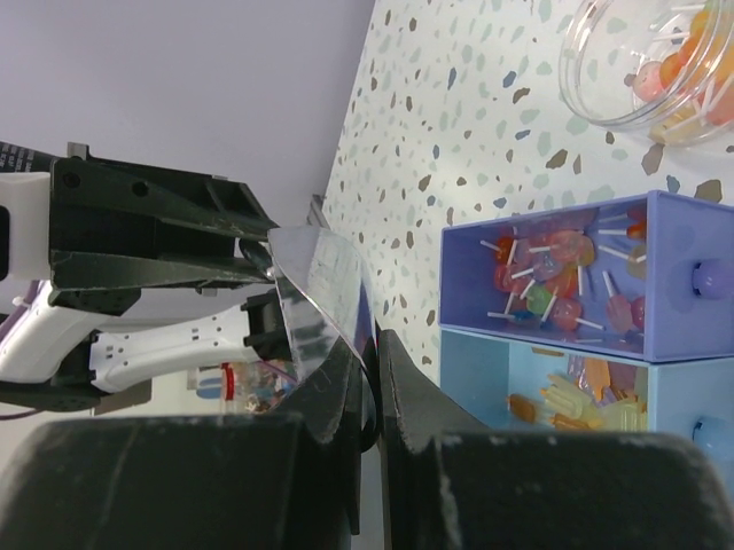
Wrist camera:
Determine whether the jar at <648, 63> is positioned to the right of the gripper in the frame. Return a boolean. True
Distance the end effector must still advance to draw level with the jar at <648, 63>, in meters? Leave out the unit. 0.182
